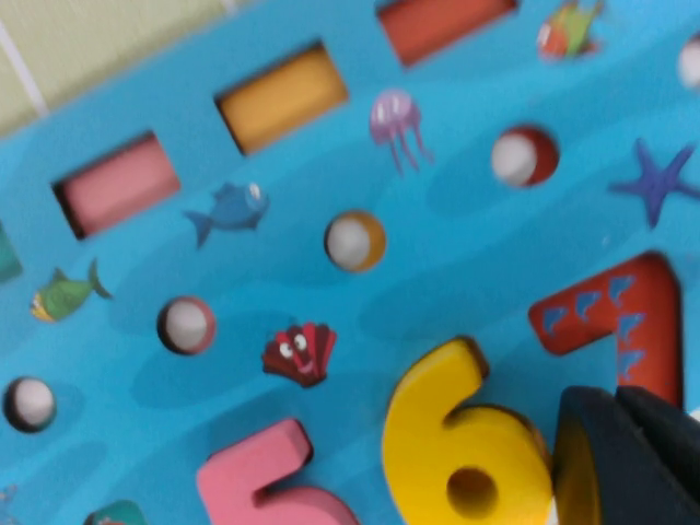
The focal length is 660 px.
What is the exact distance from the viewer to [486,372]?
0.130m

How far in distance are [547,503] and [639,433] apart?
1.21 inches

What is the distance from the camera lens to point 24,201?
0.464 feet

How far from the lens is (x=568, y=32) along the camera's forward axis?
0.128 metres

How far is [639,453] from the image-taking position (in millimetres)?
89

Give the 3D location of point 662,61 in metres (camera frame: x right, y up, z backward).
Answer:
(0.058, 0.039, -0.127)

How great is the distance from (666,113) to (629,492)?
0.078 m

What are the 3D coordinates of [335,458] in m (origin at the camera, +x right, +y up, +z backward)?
(-0.003, -0.038, -0.134)

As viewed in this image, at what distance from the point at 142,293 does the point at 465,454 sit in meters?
0.072

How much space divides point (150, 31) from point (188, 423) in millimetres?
84

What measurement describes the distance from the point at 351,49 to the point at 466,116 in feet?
0.087

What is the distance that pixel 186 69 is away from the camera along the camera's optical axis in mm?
137

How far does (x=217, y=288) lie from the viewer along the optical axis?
0.448 feet

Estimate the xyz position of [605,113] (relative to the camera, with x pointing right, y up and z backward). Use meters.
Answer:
(0.048, 0.030, -0.128)

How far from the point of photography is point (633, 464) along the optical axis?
86mm

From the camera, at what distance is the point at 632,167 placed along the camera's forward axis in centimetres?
12.7

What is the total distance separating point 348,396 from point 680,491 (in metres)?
0.067

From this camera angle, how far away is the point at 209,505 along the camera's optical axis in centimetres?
13.2
